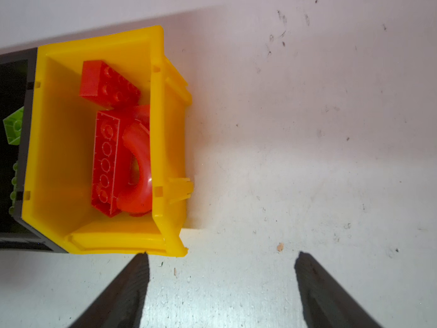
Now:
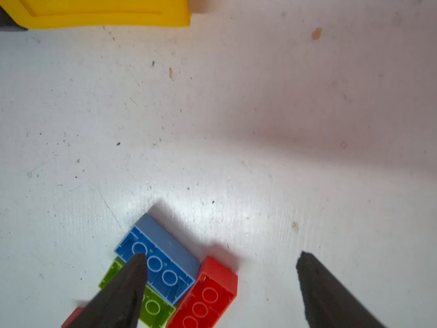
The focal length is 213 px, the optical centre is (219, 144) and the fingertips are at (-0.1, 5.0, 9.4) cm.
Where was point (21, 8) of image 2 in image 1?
[75, 248]
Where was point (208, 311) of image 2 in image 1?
out of view
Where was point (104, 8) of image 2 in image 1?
[129, 246]
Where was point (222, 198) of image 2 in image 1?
out of view
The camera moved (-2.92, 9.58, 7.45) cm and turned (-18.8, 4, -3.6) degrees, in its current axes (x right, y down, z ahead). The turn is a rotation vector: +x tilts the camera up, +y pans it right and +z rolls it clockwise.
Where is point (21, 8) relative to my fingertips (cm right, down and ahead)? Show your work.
Match in image 1: (75, 248)
Lens distortion: small, but non-square pixels can throw off triangulation
Estimated depth ≈ 13.5 cm
Right of the camera ≈ -12.6 cm
Down from the camera ≈ -8.1 cm
From the fingertips = (right, down, depth) - fingertips = (-12.6, -8.1, 13.5) - (-0.1, 5.0, 9.4) = (-12.5, -13.1, 4.1) cm
Is that point where the fingertips would close? no
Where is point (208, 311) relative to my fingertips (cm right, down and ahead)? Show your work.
Match in image 1: out of view, so can't triangulate
Estimated depth ≈ 16.9 cm
Right of the camera ≈ -0.9 cm
Down from the camera ≈ 12.4 cm
From the fingertips = (right, down, depth) - fingertips = (-0.9, 12.4, 16.9) - (-0.1, 5.0, 9.4) = (-0.8, 7.4, 7.5) cm
Is that point where the fingertips would close? no
